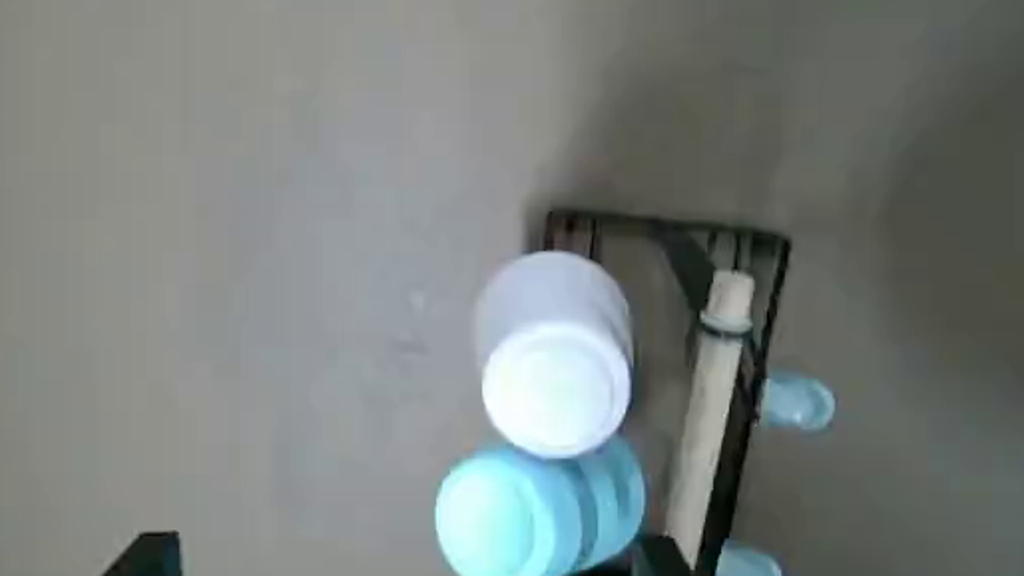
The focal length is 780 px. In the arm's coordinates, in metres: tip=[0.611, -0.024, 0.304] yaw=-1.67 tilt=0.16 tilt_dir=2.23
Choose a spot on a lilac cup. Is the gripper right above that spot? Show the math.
Lilac cup: at (556, 349)
Where the gripper would land: (486, 324)
Offset right in the image ≈ 0.028 m
Offset up in the image ≈ 0.001 m
Image right, in the arm's axes = (cos(yaw), sin(yaw)) = (cos(-1.67), sin(-1.67)) = (-0.099, -0.995)
Image up, in the arm's axes = (-sin(yaw), cos(yaw)) = (0.995, -0.099)
Move = offset right × image right + offset up × image up = 0.028 × (-0.099, -0.995) + 0.001 × (0.995, -0.099) = (-0.002, -0.028) m
Goal = tip + move = (0.611, -0.024) + (-0.002, -0.028) = (0.609, -0.052) m
Length of the move = √((-0.002)² + (-0.028)²) = 0.028 m
Lined up (within 0.02 m)? 0.028 ≥ 0.02, so no
